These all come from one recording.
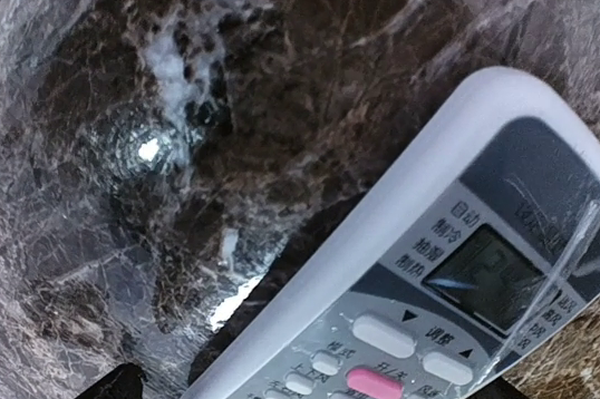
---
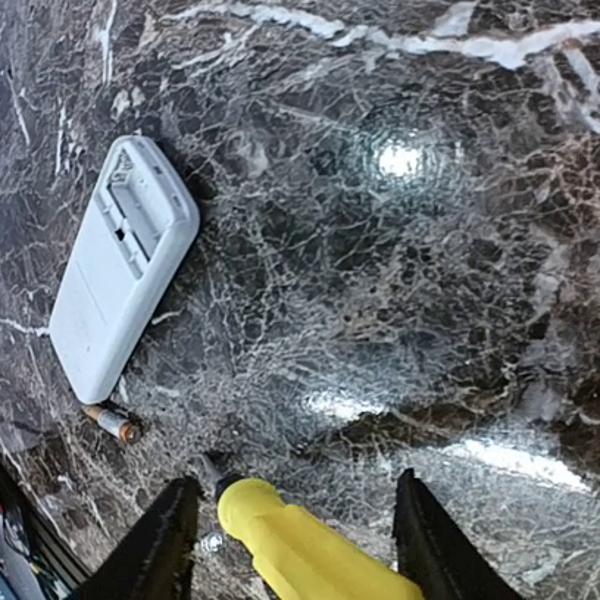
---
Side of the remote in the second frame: left.
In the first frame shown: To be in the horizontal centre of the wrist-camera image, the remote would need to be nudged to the left.
